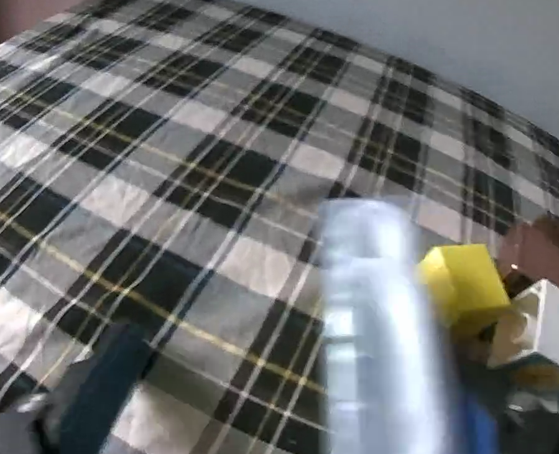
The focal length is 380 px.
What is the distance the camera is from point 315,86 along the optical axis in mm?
239

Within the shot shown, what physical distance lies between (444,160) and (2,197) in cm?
24.1

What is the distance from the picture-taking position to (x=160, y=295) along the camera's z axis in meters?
0.131

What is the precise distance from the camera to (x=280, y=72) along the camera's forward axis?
242 mm

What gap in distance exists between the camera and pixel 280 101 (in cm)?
22.0

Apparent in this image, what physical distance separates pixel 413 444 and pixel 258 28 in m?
0.305

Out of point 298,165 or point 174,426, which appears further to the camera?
point 298,165

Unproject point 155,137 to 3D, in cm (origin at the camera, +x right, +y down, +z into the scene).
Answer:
(-6.2, -4.5, 18.2)

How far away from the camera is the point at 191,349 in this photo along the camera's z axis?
121 mm

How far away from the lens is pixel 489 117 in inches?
10.59

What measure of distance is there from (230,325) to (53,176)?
0.356ft

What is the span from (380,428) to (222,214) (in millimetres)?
105

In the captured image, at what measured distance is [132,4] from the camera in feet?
0.946

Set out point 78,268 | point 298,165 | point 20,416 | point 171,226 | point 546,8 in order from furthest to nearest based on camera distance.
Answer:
point 546,8
point 298,165
point 171,226
point 78,268
point 20,416

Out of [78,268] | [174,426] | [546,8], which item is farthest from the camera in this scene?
[546,8]

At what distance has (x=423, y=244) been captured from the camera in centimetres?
16.9

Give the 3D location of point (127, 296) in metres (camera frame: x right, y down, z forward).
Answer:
(-0.054, 0.025, 0.128)

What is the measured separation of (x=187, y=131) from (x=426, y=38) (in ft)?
0.749

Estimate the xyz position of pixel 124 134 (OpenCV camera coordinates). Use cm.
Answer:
(-7.9, -4.7, 18.0)

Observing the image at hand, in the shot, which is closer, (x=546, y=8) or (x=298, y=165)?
(x=298, y=165)

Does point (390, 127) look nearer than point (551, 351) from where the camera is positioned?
No

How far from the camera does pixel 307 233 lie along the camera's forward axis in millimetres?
160

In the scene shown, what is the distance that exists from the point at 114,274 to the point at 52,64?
0.182m
